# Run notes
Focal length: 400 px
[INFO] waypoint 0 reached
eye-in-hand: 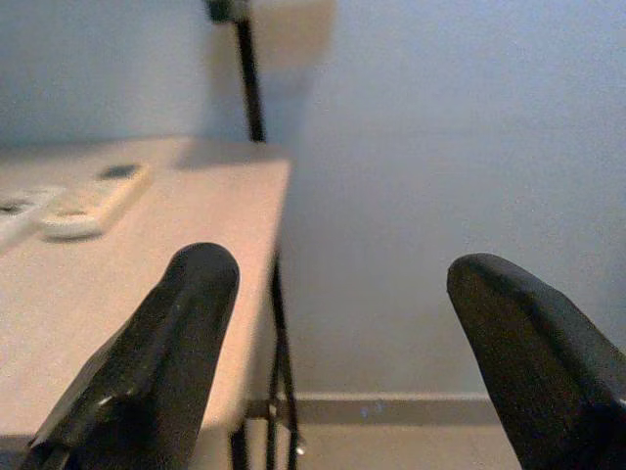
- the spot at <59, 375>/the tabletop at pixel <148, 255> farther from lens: tabletop at pixel <148, 255>
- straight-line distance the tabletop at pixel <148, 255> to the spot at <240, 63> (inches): 12.0
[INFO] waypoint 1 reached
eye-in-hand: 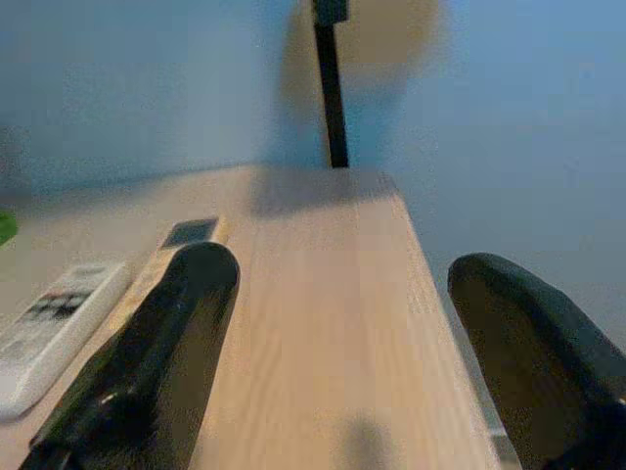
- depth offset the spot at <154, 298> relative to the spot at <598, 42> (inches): -12.8
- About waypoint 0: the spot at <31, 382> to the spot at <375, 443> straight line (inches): 32.6
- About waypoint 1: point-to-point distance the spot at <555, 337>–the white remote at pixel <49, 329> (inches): 10.8
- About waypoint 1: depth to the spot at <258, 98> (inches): 17.3
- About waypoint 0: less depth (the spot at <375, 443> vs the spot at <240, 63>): spot at <240, 63>
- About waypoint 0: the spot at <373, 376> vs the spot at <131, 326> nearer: spot at <131, 326>
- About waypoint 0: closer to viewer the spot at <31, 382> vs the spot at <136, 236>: spot at <31, 382>
